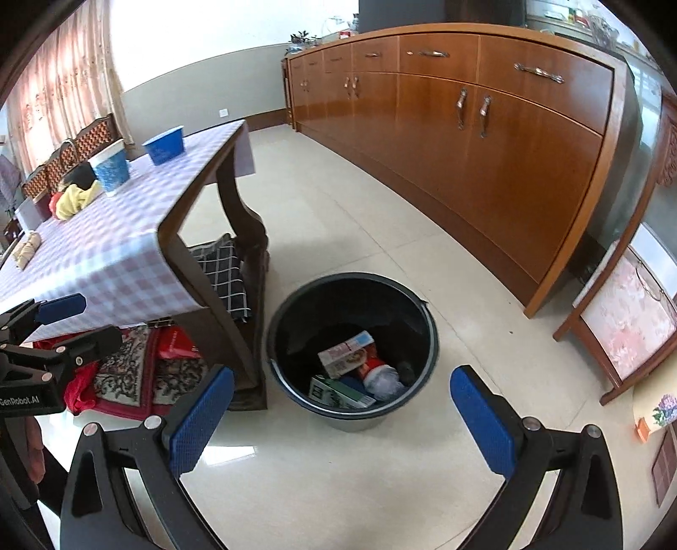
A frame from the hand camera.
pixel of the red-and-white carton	(347,353)
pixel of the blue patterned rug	Not visible
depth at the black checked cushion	63.2 centimetres
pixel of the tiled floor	(338,220)
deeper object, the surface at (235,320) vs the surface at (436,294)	The surface at (436,294)
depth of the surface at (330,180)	123.8 centimetres
